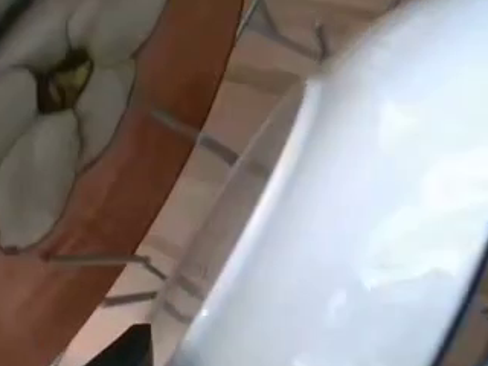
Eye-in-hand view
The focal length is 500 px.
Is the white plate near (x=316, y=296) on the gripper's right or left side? Right.
